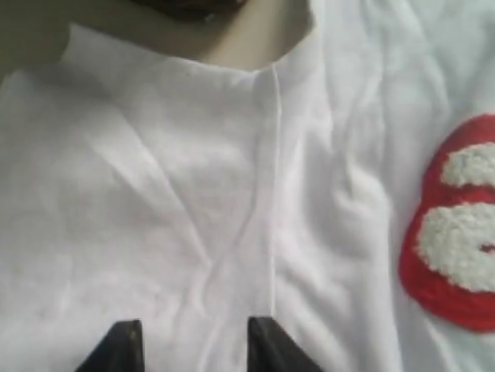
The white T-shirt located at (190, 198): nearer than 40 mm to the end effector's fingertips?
No
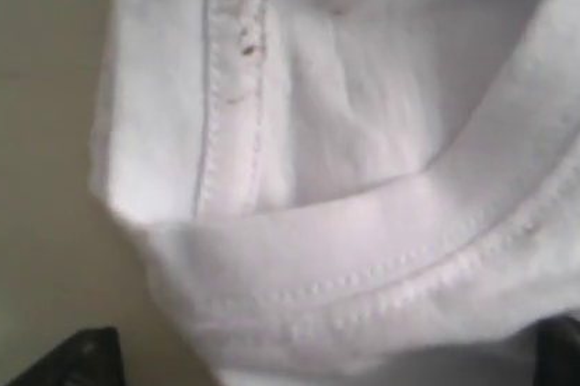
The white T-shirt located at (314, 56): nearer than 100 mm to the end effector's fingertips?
Yes
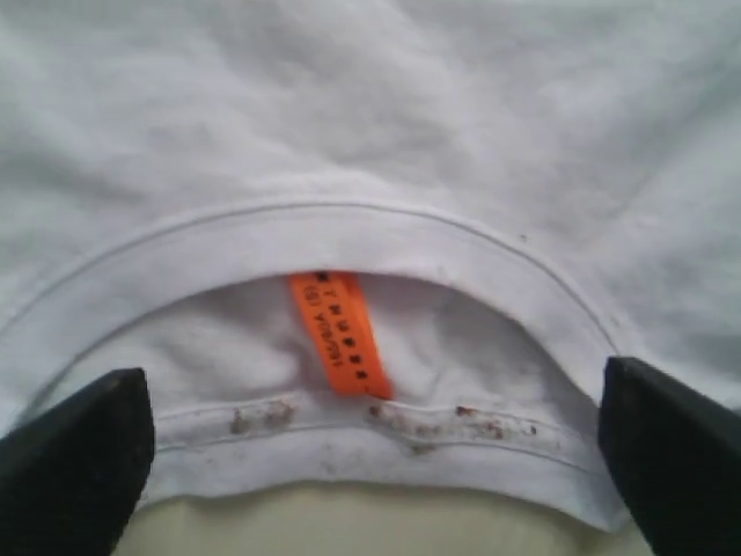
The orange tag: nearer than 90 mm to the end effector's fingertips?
Yes
